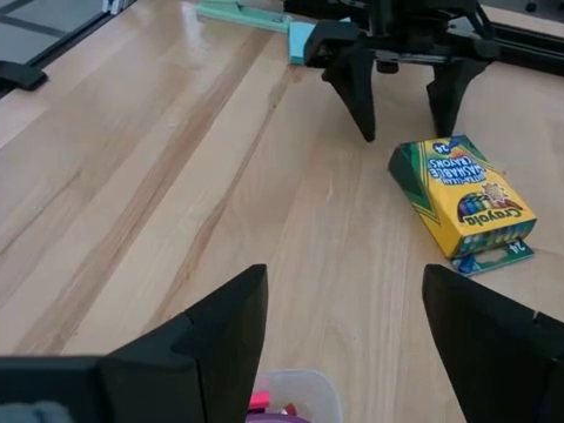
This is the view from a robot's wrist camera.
* **required lateral move for the crayon box at (465, 201):** Right.
* **axial distance tip to the crayon box at (465, 201):** 170 mm.
